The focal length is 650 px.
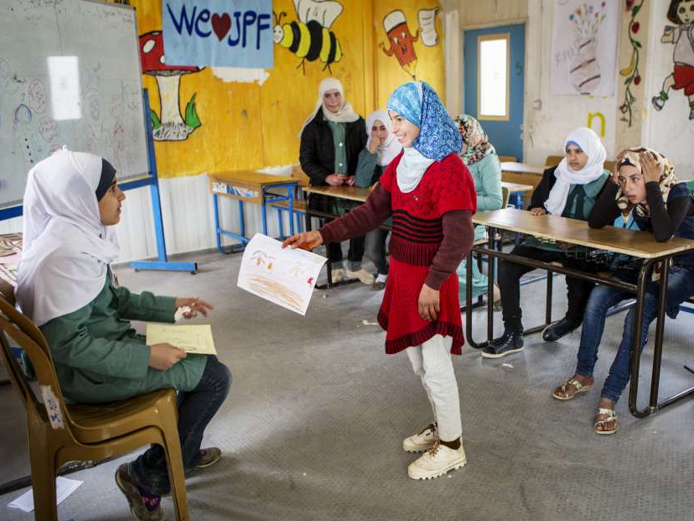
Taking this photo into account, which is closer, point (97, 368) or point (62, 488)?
point (97, 368)

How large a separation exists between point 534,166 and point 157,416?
5091 mm

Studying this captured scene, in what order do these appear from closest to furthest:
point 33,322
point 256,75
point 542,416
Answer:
point 33,322, point 542,416, point 256,75

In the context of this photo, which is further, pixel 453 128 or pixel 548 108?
pixel 548 108

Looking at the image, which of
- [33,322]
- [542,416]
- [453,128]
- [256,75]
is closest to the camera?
[33,322]

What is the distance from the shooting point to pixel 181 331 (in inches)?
78.2

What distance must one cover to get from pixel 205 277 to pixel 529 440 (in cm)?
322

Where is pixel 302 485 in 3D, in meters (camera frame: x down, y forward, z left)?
(0.80, 2.30, 0.16)

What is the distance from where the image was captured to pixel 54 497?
5.89ft

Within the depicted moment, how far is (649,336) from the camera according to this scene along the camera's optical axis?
3541 millimetres

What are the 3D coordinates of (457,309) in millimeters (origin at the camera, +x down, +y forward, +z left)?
(169, 2224, -376)

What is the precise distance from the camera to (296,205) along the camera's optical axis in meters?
5.71

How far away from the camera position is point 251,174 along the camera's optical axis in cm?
576

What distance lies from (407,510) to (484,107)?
571cm

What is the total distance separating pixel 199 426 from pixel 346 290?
262 centimetres

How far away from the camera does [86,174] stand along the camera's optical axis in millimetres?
1843

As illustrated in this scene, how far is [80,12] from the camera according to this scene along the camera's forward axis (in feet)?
12.9

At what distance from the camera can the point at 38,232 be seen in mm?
1806

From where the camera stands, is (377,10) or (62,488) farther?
(377,10)

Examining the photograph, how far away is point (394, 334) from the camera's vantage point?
2.26 m

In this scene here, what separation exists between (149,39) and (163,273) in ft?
6.27

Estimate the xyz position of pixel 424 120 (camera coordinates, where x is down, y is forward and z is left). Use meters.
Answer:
(-0.44, 2.07, -0.25)

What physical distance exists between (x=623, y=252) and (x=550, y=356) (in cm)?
100
